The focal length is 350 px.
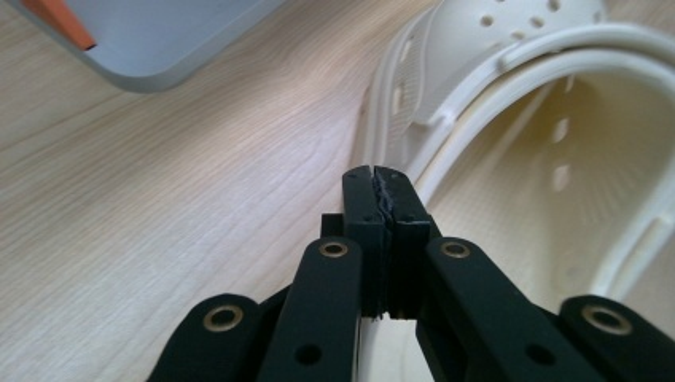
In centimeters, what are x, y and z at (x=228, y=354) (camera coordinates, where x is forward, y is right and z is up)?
(5.1, -1.6, -2.4)

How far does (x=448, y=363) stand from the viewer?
0.215 ft

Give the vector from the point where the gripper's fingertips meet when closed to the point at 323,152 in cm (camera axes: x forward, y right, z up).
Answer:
(6.8, -1.7, 2.2)

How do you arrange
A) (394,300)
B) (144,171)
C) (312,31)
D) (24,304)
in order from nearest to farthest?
(394,300) → (24,304) → (144,171) → (312,31)

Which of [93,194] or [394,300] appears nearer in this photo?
[394,300]

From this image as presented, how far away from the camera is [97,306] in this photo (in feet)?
0.43

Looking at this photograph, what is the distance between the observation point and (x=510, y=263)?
18.1cm

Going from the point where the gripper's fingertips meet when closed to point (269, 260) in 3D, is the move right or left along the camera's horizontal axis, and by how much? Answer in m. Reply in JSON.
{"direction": "left", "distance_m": 0.040}

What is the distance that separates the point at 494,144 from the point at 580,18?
0.07m

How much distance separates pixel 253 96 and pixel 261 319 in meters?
0.14

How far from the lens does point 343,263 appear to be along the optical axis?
69 mm

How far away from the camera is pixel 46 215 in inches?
5.45

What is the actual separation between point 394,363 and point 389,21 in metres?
0.20

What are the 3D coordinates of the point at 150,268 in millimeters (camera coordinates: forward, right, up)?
(140, -76, -31)

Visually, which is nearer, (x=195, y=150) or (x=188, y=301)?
(x=188, y=301)

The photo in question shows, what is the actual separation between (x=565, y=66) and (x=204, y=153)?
148mm

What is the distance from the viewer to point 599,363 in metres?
0.05

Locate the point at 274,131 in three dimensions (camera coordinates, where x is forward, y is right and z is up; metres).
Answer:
(0.177, -0.032, 0.031)

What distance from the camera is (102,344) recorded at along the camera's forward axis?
0.13 m

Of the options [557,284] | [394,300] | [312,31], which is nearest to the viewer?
[394,300]

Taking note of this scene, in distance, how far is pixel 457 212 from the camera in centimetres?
18.5

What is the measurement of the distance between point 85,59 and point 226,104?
66 mm

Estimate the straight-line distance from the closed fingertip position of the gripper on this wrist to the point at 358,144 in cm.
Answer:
7.8

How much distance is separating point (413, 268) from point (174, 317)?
0.341ft

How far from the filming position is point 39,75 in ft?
0.52

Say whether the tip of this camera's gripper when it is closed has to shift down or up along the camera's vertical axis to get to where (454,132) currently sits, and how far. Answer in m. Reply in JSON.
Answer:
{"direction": "up", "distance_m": 0.021}

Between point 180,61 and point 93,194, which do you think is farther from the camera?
point 180,61
